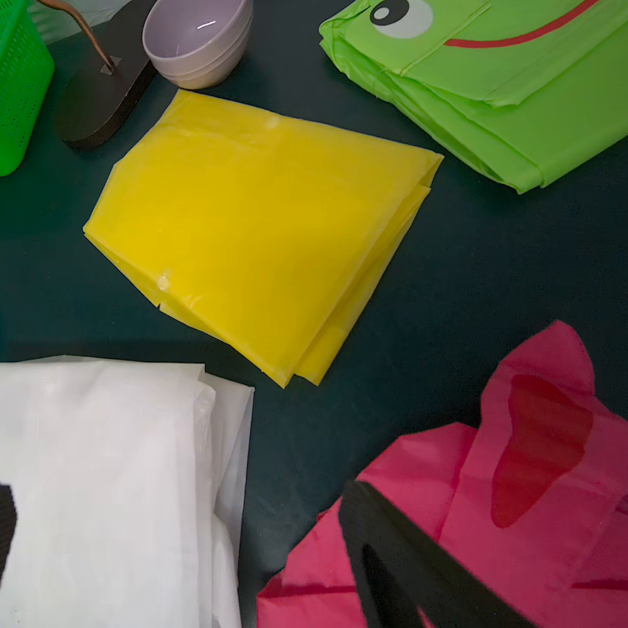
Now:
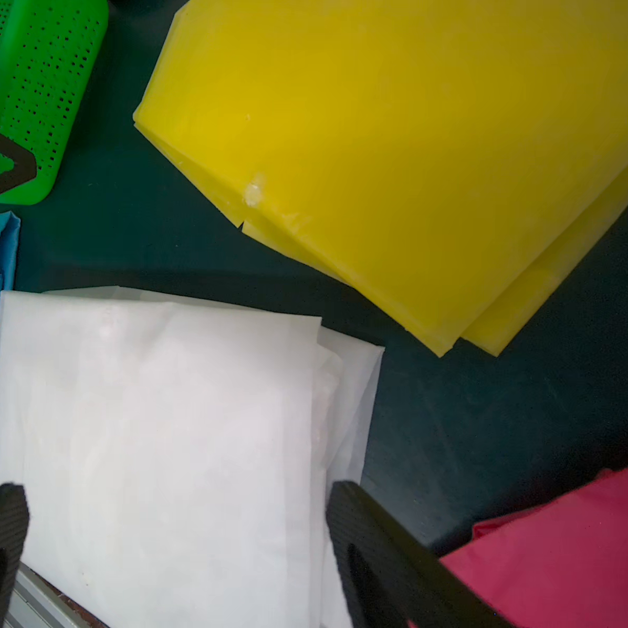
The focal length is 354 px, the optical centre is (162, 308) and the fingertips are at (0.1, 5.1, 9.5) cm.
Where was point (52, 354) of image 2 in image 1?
[5, 411]
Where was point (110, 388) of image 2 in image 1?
[50, 434]
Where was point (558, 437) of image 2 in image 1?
[362, 440]
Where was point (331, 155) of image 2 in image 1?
[211, 256]
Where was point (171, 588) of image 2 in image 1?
[91, 603]
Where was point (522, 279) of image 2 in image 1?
[324, 331]
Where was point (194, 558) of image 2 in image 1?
[110, 570]
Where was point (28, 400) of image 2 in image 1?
out of view
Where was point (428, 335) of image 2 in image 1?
[273, 373]
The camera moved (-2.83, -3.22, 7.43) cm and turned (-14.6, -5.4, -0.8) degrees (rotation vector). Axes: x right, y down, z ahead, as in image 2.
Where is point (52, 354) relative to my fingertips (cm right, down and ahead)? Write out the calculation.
Same point in image 1: (5, 411)
Lens distortion: small, but non-square pixels can throw off triangulation
Depth by eye ≈ 26.1 cm
Right of the camera ≈ -8.1 cm
Down from the camera ≈ 3.1 cm
Offset = (right, down, depth) − fingertips = (-8.1, 3.1, 26.1) − (0.1, 5.1, 9.5) = (-8.2, -2.0, 16.6) cm
If I closed now, would that point be between the fingertips? no
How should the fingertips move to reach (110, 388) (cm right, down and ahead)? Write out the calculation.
Same point in image 1: (50, 434)
Lens distortion: small, but non-square pixels can throw off triangulation
Depth by eye ≈ 23.2 cm
Right of the camera ≈ -3.4 cm
Down from the camera ≈ 4.9 cm
Offset = (right, down, depth) − fingertips = (-3.4, 4.9, 23.2) − (0.1, 5.1, 9.5) = (-3.5, -0.2, 13.7) cm
If I closed now, would that point be between the fingertips? no
